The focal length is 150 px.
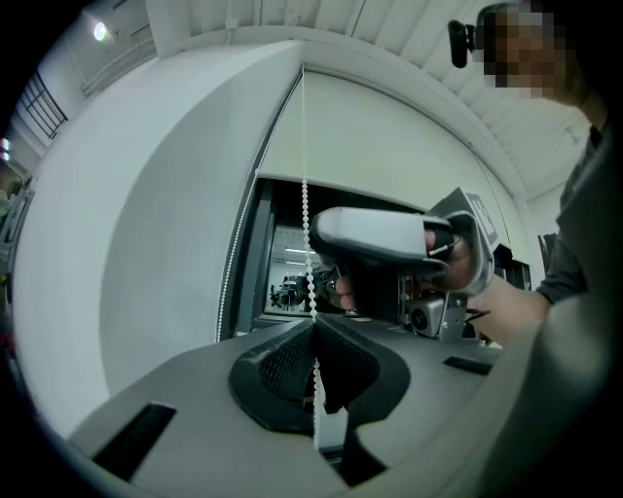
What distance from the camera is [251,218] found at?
1.139 feet

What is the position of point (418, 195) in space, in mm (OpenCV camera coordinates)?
(327, -161, 380)

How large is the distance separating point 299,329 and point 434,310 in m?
0.110

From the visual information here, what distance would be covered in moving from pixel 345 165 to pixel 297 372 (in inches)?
16.98

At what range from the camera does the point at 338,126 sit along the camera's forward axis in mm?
423

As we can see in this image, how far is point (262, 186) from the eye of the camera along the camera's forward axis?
380 millimetres

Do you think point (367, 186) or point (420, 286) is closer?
point (420, 286)

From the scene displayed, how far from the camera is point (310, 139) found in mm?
382

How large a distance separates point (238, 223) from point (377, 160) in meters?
0.439

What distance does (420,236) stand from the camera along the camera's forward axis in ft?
0.310

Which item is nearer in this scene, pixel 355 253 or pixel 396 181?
pixel 355 253

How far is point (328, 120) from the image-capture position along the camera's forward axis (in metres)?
0.431

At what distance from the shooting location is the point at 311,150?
1.204 ft

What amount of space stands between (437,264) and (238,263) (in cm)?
33.5

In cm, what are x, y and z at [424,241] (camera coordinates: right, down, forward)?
(8.4, -0.5, 9.4)

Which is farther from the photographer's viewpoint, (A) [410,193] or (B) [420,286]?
(A) [410,193]

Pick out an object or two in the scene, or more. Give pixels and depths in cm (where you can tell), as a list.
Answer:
- bead chain [304, 194]
- roller blind [381, 146]: 42.6 cm

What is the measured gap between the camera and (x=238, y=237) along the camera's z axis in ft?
1.003
